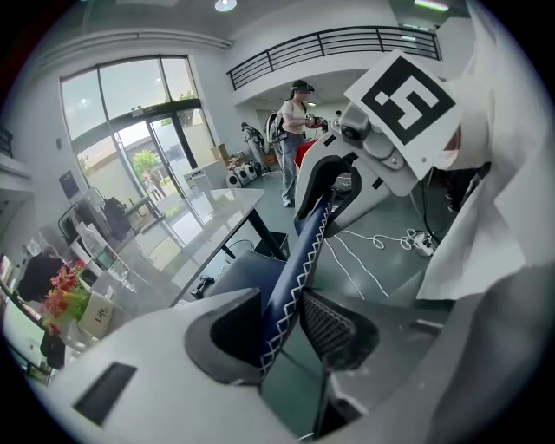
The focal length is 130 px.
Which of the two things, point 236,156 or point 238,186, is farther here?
point 236,156

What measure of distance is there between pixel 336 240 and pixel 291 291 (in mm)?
1171

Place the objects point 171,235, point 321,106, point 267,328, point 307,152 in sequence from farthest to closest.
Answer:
point 321,106
point 171,235
point 307,152
point 267,328

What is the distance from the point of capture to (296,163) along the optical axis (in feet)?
4.433

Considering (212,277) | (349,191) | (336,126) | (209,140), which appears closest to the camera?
(336,126)

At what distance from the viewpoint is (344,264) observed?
944 millimetres

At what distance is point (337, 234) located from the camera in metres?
1.201

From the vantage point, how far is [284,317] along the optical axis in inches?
3.35

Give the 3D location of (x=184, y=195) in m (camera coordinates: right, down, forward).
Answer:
(-2.582, -0.733, 3.060)

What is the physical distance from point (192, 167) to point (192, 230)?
3.797 metres

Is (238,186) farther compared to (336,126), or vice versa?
(238,186)

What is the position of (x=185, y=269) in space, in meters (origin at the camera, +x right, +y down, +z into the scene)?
(-0.221, 0.109, 0.258)

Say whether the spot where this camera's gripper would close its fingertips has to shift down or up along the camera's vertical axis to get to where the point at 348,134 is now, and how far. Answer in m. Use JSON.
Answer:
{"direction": "up", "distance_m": 0.128}

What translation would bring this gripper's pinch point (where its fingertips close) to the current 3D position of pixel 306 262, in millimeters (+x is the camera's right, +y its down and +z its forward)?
(16, -18, 3)

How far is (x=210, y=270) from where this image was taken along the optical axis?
3.930 feet

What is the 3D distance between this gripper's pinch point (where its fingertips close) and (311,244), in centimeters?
4.1

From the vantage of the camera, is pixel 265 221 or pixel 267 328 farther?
pixel 265 221

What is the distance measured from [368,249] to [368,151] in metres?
1.157

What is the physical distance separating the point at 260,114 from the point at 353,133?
6.522 metres

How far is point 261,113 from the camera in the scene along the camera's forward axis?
467.8 cm

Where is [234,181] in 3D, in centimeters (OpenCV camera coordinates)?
(-99.5, -90.5, 274.2)

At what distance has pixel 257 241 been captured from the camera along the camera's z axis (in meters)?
1.397

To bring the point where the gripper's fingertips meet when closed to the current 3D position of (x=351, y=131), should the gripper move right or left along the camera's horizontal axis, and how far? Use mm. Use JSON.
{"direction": "right", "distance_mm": 50}

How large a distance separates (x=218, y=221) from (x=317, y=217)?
34.6 centimetres

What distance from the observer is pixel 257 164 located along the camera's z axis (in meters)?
3.380

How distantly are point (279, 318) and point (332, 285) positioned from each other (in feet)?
3.030

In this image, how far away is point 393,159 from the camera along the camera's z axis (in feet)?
0.268
